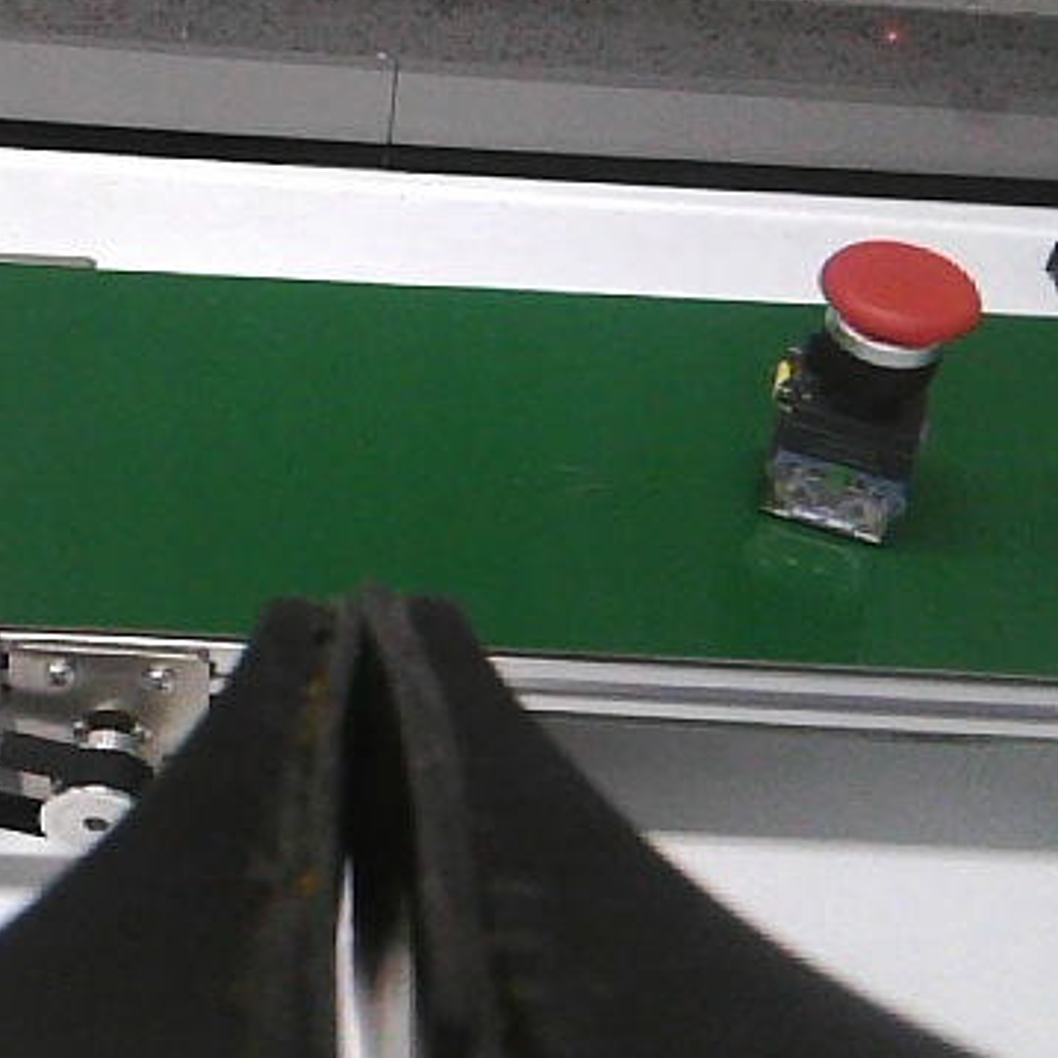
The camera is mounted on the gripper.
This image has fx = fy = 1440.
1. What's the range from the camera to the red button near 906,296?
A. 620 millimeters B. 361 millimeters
B. 361 millimeters
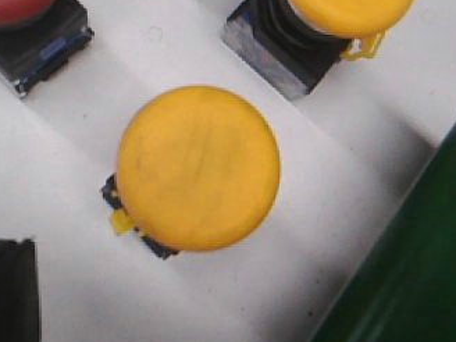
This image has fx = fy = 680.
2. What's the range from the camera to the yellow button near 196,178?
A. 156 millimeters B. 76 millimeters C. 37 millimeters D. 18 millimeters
A. 156 millimeters
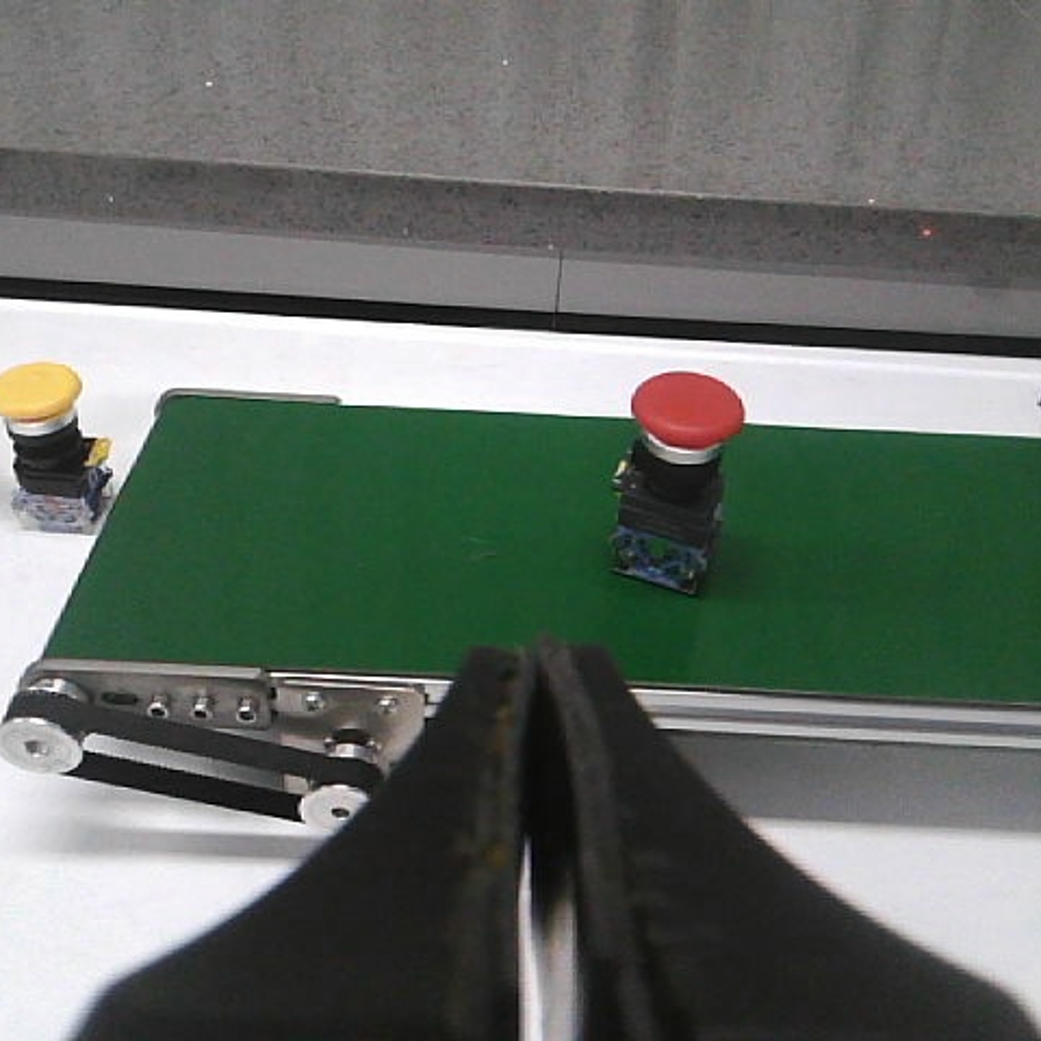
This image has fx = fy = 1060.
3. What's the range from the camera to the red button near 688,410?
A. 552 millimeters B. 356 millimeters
B. 356 millimeters
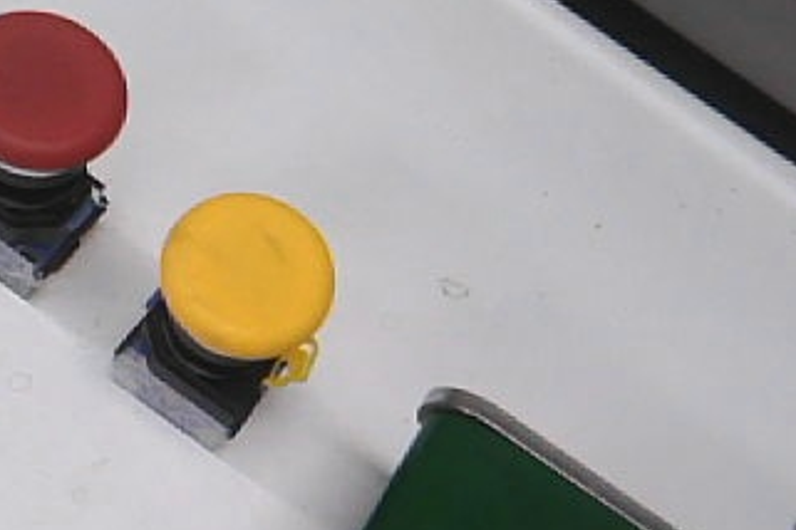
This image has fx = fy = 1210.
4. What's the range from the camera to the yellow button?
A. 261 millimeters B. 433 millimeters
A. 261 millimeters
